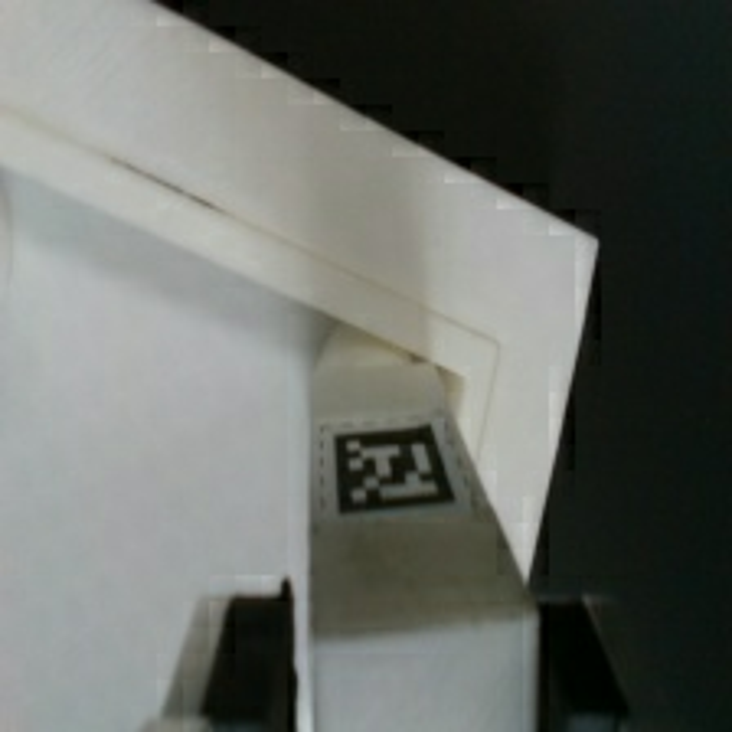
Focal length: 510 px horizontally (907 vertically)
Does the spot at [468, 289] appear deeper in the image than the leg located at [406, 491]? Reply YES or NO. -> YES
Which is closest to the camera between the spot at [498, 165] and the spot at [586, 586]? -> The spot at [498, 165] is closest.
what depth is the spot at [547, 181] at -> Estimated at 0.154 meters.
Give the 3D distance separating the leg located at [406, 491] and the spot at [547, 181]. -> They're about 0.098 meters apart.
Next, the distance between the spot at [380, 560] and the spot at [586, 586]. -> roughly 0.132 meters
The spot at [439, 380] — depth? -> About 0.122 meters.
